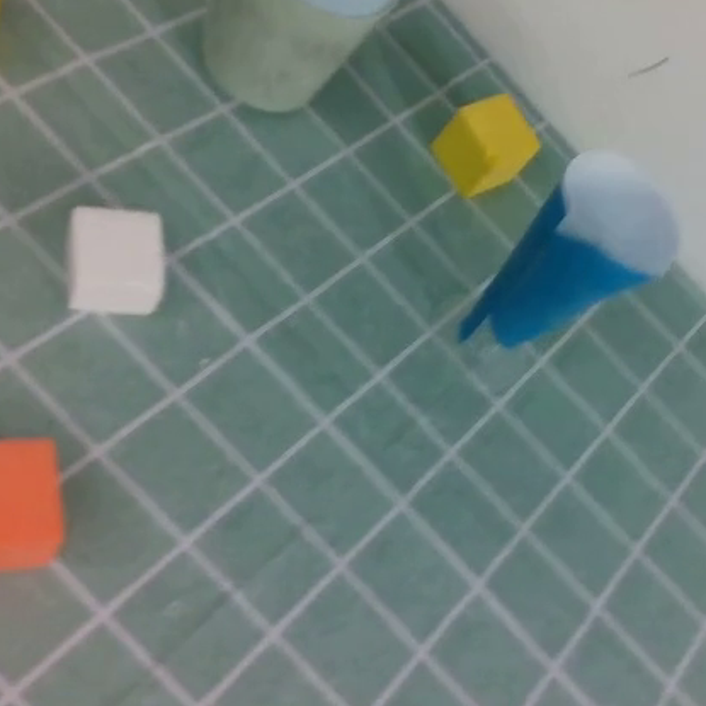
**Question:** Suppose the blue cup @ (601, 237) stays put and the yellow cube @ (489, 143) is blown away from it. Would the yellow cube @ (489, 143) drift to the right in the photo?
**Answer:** no

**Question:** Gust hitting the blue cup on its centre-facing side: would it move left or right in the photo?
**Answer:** right

